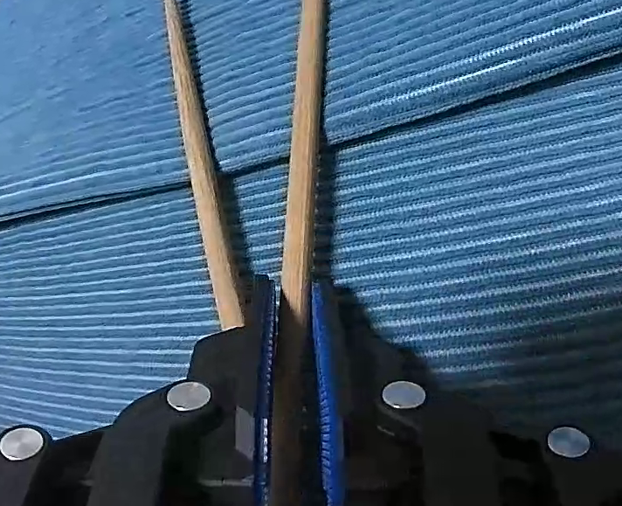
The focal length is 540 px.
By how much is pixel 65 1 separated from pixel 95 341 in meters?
0.192

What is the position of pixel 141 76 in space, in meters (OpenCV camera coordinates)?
(-0.063, -0.064, 0.185)

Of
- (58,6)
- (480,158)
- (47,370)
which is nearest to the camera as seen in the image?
(480,158)

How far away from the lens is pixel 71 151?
0.186m

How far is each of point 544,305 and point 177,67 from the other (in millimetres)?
133

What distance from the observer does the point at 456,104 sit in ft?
0.419

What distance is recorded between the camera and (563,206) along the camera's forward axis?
0.368 feet

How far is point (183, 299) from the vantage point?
153 mm

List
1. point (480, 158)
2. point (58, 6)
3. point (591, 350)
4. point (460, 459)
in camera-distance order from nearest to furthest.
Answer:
point (460, 459), point (591, 350), point (480, 158), point (58, 6)

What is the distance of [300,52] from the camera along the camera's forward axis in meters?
0.144

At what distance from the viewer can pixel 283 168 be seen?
15.0 cm

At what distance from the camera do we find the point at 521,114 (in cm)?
12.2

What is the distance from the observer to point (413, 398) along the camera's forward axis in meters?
0.085

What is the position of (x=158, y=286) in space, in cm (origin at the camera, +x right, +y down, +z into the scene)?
(-4.6, 1.1, 15.9)

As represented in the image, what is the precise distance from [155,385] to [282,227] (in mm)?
59

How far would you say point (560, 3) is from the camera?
11.4 centimetres

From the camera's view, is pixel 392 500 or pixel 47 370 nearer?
pixel 392 500

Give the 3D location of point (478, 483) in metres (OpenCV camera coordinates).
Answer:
(0.023, 0.032, 0.067)

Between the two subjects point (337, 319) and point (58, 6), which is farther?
point (58, 6)

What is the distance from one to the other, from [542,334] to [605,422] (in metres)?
0.024

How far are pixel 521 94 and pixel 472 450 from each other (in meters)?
0.089

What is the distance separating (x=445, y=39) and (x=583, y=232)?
0.060 metres

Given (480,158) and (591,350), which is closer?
(591,350)
